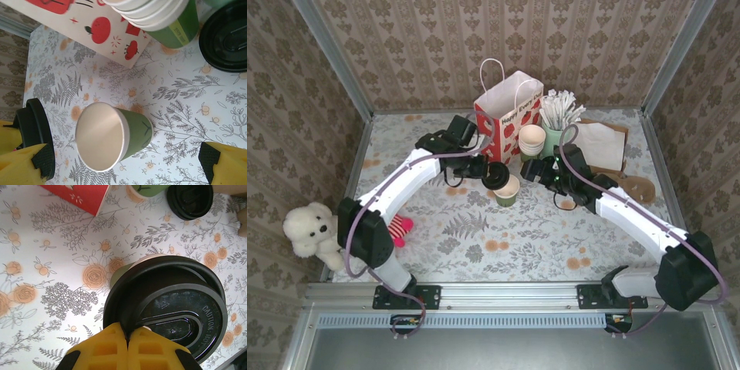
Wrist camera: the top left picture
My fingers vs the cup at [104, 136]: how far apart, left to right? Roughly is fine. Answer: left 3 centimetres
How far forward must the end effector still travel before its fingertips draw even with the cup at [104, 136]? Roughly is fine. Answer: about 11 centimetres
